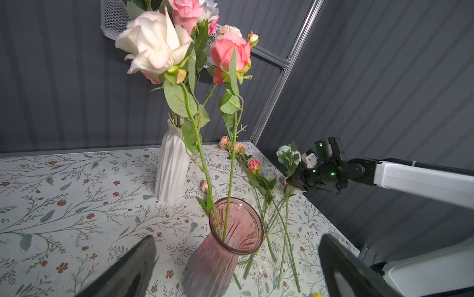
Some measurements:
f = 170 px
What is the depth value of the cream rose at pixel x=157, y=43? 7.0 inches
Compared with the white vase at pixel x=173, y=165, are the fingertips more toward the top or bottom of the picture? bottom
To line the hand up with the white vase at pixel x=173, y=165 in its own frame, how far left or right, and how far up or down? 6.5 inches to the left; 5.7 inches down
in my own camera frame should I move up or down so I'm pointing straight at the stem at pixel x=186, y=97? up
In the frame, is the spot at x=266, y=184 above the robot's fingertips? yes
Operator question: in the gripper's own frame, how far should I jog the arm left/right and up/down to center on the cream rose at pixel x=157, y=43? 3.3 inches to the left; 4.0 inches up
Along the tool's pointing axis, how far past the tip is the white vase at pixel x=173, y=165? 12.4 inches
